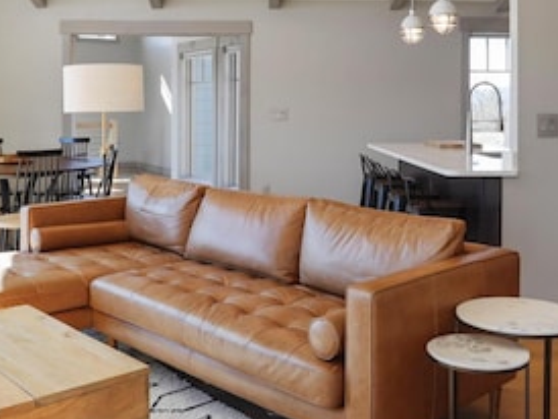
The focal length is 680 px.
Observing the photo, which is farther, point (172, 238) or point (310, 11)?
point (310, 11)

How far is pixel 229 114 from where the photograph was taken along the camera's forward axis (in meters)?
7.96

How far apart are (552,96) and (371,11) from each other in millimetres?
3903

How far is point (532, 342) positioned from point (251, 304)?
1.67 m

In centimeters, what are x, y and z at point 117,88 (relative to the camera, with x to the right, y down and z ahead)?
(-108, -81, 444)

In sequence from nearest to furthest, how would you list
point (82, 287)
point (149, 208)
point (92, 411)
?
point (92, 411), point (82, 287), point (149, 208)

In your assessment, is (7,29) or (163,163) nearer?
(7,29)

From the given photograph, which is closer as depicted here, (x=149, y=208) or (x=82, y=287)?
(x=82, y=287)

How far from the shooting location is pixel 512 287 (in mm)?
2750

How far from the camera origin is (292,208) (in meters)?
3.27

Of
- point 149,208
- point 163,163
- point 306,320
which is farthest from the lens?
point 163,163

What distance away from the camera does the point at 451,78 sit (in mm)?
7357

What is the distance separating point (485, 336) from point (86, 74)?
308 centimetres

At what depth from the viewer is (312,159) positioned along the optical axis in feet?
24.4

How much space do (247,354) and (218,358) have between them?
0.18 m

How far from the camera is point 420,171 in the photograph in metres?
5.37

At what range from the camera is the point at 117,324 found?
3.27m

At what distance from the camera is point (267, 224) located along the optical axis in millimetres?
3293

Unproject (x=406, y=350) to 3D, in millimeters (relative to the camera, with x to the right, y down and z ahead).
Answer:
(422, 457, 2341)

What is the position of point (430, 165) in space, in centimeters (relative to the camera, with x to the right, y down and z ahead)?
(89, -27, 399)

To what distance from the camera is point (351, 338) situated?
2274 mm

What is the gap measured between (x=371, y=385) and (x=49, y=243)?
2235 millimetres

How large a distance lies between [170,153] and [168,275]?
7.40m
